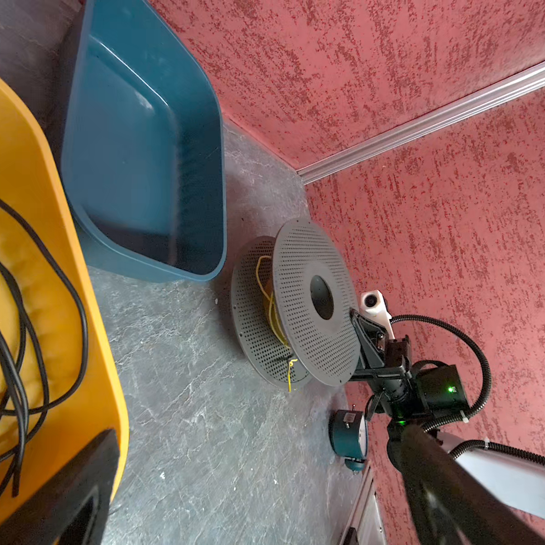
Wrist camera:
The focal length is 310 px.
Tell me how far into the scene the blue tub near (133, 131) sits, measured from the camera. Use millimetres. 328 millimeters.
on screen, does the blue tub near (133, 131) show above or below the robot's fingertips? Above.
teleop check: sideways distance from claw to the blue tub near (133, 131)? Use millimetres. 129 millimeters to the left.
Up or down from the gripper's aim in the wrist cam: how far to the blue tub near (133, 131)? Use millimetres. 65 millimeters up.
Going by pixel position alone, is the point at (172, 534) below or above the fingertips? Below.
